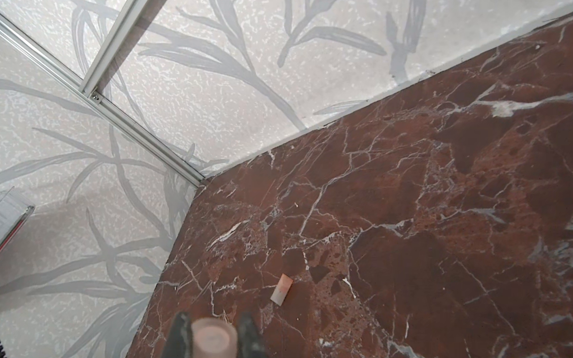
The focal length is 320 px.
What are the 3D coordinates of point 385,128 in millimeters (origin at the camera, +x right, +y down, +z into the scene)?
(134, -71, 506)

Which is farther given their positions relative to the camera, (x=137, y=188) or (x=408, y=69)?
(x=137, y=188)

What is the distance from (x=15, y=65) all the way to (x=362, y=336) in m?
0.85

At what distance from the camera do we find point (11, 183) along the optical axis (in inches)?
22.81

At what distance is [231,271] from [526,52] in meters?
0.48

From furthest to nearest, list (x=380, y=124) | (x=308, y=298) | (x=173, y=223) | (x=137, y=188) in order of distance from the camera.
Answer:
(x=173, y=223) > (x=137, y=188) > (x=380, y=124) > (x=308, y=298)

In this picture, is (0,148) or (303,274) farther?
(0,148)

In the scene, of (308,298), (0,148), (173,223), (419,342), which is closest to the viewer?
(419,342)

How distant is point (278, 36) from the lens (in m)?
0.54

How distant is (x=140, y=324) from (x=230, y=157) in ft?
1.42

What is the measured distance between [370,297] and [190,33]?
0.49 metres

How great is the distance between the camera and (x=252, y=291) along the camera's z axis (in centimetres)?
50.3

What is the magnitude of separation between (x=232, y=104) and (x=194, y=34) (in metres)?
0.17

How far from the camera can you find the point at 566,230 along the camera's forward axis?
31.4 cm

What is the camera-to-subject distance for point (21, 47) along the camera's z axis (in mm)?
621

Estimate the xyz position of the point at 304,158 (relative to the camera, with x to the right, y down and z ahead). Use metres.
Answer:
(0.026, -0.037, 0.604)

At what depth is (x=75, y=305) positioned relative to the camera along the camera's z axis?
64.1 cm

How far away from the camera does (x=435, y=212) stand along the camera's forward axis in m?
0.39

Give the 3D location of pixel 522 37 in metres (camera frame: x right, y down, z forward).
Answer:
(0.266, -0.160, 0.440)

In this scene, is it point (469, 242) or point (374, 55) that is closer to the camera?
point (469, 242)

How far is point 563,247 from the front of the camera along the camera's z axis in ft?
1.01

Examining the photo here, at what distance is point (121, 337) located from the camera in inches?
27.58

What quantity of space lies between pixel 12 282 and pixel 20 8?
562mm
